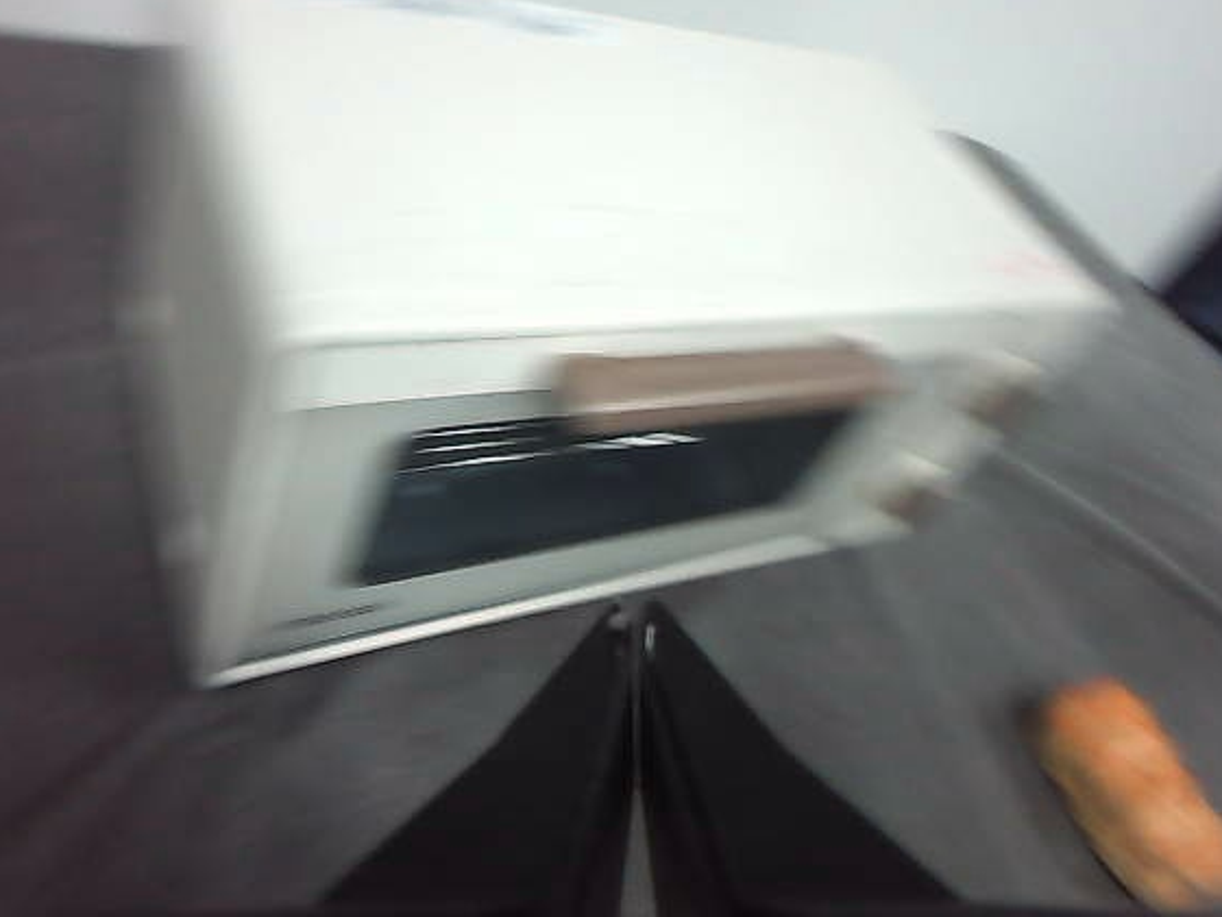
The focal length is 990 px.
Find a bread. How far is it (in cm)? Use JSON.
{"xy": [1131, 785], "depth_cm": 48.8}
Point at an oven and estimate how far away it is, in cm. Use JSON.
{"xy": [578, 306], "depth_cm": 30.5}
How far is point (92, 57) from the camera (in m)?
0.647
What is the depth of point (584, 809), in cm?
7.9
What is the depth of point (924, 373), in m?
0.431
